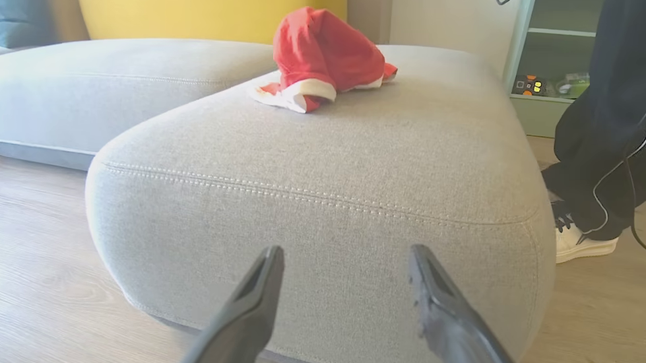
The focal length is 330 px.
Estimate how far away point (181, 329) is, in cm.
50.7
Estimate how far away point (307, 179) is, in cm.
33.0
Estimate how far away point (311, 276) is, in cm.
33.2
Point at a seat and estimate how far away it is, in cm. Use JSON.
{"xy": [330, 153], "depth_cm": 35.7}
